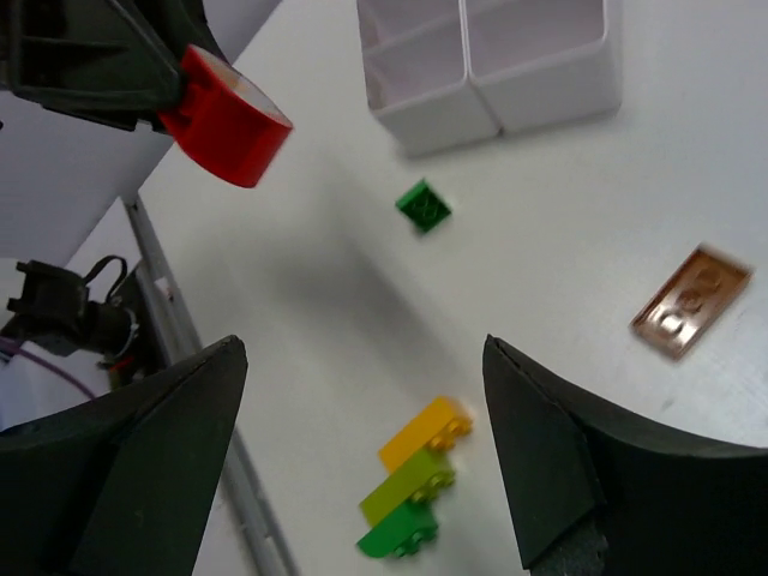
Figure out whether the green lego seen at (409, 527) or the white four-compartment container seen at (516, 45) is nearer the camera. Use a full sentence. The white four-compartment container seen at (516, 45) and the green lego seen at (409, 527) differ in depth, and the closer of them is the green lego.
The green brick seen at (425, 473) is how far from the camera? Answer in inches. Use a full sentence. Along the camera's viewing axis, the green brick seen at (425, 473) is 12.2 in out.
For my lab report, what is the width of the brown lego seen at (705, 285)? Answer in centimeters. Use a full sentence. Measured across, the brown lego seen at (705, 285) comes to 3.4 cm.
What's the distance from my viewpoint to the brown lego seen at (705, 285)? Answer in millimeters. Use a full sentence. The distance between the lens and the brown lego seen at (705, 285) is 275 mm.
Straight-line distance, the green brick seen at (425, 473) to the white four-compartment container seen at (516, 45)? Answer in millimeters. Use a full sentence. The distance from the green brick seen at (425, 473) to the white four-compartment container seen at (516, 45) is 323 mm.
